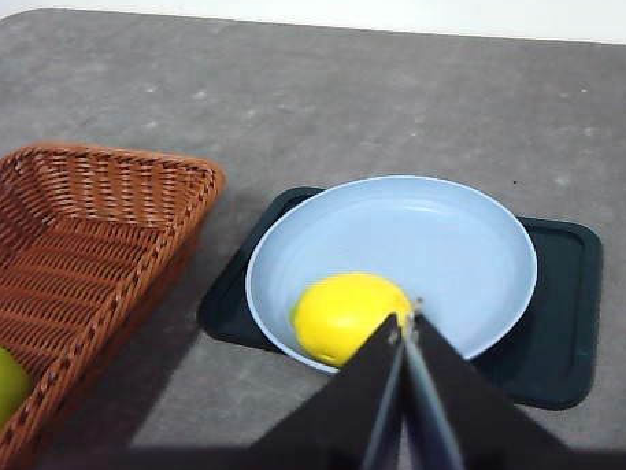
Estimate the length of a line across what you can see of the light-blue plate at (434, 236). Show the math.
Physical span ≈ 19.5 cm
Edges: (245, 286), (534, 256)
Span in pixels = √((534 - 245)² + (286 - 256)²) = 291 px
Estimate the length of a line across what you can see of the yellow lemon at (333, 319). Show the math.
Physical span ≈ 6.4 cm
Edges: (300, 341), (391, 282)
Span in pixels = √((391 - 300)² + (341 - 282)²) = 108 px
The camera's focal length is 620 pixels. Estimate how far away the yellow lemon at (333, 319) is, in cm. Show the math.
Depth = focal length · physical span / span in pixels = 620 · 6.4 / 108 = 36.7 cm
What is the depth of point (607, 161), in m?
0.551
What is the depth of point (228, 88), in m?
0.700
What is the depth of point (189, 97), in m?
0.688
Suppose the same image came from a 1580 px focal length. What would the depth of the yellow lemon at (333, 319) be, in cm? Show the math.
Depth = focal length · physical span / span in pixels = 1580 · 6.4 / 108 = 93.6 cm
